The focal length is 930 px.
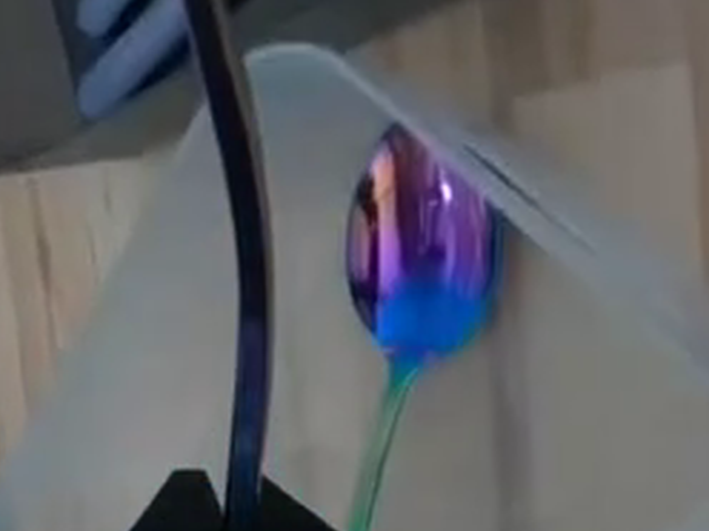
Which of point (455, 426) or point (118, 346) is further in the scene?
point (118, 346)

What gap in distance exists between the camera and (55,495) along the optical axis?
14.03 inches

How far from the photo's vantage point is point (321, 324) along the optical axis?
0.29m

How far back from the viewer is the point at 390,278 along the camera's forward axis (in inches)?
9.97

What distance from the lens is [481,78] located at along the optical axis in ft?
0.85

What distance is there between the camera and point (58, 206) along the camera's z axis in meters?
0.34

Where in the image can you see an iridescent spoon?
[421,244]

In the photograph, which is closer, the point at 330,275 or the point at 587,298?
the point at 587,298

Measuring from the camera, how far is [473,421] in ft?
0.87

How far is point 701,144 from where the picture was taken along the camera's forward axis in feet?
0.77

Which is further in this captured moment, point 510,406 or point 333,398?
point 333,398

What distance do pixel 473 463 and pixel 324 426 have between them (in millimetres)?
48

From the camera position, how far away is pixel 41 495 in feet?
1.18

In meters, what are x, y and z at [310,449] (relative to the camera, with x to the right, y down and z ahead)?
(-0.014, 0.058, 0.293)

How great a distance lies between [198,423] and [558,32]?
16.4 cm

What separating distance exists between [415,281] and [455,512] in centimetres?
7.0

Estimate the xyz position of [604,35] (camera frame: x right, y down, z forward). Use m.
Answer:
(0.057, -0.054, 0.245)

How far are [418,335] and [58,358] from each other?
0.16 m
